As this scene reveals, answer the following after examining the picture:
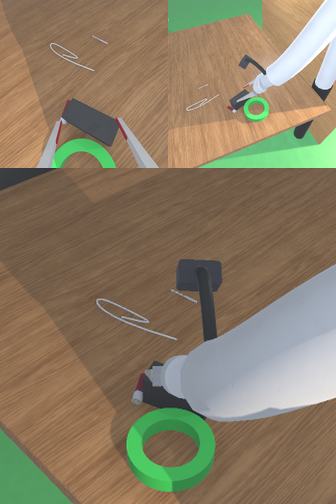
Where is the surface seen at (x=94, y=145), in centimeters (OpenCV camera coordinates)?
(1.9, 10.4, 20.0)

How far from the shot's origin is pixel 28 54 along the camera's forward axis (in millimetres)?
356

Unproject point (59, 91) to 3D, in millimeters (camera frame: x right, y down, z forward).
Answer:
(-59, 18, 284)

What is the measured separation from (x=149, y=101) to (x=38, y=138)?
9.63 inches

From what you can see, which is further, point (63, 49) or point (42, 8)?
point (42, 8)

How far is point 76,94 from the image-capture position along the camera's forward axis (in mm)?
276

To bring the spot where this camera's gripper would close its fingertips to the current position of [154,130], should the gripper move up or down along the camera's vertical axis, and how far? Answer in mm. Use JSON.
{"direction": "down", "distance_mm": 35}

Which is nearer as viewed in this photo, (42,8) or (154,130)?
(154,130)

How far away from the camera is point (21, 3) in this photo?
514 mm

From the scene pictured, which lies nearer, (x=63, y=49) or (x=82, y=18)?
(x=63, y=49)

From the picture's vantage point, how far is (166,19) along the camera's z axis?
365 mm

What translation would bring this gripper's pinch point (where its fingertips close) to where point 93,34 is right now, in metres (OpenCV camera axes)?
(0.023, -0.209, 0.196)

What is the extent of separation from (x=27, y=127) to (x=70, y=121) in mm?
115

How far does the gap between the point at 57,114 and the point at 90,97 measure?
0.268 ft

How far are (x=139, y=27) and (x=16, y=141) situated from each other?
44.1 cm

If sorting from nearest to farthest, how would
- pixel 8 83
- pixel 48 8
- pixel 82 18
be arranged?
pixel 8 83 < pixel 82 18 < pixel 48 8

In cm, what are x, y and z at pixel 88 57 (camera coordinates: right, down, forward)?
(1.1, -7.5, 32.6)

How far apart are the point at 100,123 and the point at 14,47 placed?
14.26 inches

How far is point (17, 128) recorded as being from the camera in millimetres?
252

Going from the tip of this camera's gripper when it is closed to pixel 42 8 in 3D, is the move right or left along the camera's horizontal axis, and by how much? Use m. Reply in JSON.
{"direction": "left", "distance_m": 0.176}

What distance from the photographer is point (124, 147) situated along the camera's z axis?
214 mm

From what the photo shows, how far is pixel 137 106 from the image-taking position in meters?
0.247

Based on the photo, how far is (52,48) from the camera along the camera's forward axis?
358 mm

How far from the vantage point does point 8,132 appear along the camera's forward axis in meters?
0.250

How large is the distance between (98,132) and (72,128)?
74 mm

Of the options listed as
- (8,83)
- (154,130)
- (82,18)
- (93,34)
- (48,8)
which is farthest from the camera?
(48,8)

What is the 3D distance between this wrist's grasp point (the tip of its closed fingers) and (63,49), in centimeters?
24.7
